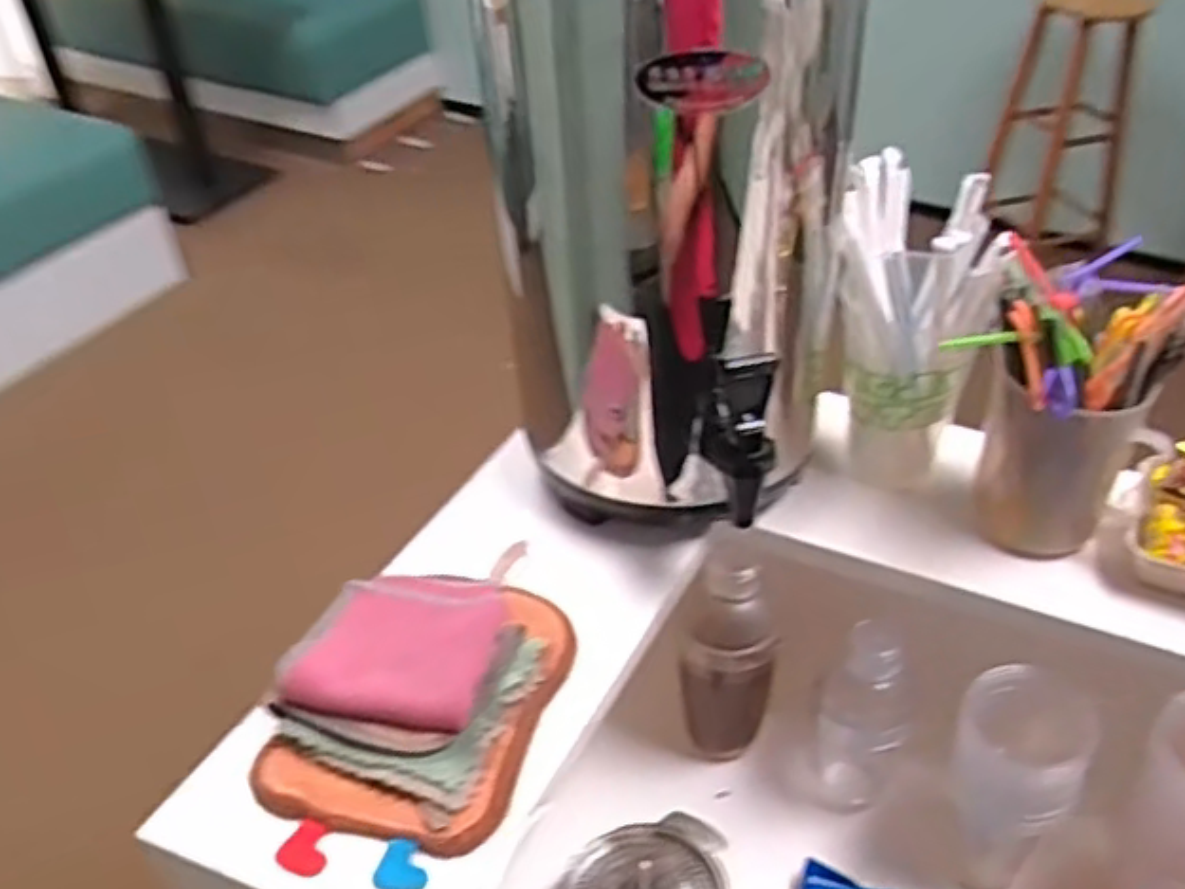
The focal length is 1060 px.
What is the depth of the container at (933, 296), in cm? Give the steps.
Endpoints: (897, 149), (897, 488)
Actual size ~ 26.4 cm
Apparent size = 488 - 149 = 339 px
Distance from the camera = focal length * actual size / apparent size = 1060 * 26.4 / 339 = 82.5 cm
